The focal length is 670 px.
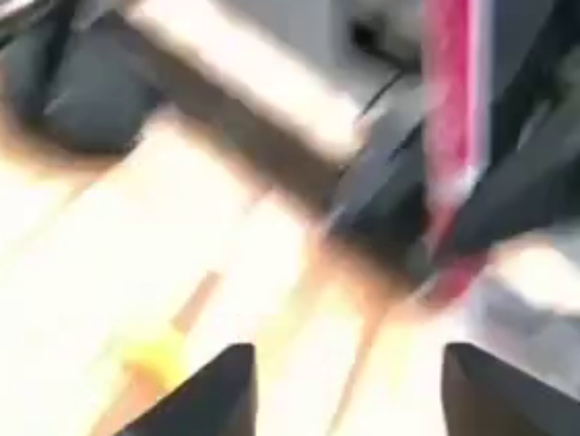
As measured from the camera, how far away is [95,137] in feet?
1.73

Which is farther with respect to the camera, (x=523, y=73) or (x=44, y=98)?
(x=44, y=98)

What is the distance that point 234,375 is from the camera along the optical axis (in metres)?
0.09

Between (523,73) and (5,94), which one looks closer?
(523,73)

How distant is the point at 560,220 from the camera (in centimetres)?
17.3

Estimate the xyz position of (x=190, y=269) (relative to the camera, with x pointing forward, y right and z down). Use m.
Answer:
(0.520, -0.077, 0.041)

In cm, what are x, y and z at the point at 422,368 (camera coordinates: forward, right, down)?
(57.0, 11.4, 13.1)

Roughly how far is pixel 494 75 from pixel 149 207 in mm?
400

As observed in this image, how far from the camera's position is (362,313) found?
22.79 inches

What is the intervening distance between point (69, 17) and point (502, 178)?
451 millimetres

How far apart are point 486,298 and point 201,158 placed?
286mm

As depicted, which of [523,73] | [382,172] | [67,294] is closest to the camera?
[523,73]

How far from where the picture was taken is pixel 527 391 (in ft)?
0.28

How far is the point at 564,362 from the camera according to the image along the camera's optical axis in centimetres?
58.7

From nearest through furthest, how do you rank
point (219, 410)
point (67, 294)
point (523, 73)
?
point (219, 410) → point (523, 73) → point (67, 294)

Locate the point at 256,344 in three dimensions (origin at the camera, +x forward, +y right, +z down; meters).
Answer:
(0.506, -0.025, 0.096)

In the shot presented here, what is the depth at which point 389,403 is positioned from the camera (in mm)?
529

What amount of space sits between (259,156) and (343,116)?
0.16 m

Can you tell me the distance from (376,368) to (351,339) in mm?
31

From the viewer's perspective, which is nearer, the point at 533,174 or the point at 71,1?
the point at 533,174

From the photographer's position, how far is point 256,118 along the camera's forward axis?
660 millimetres

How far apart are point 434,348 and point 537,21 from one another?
0.45 metres

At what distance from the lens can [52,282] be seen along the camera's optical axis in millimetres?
457
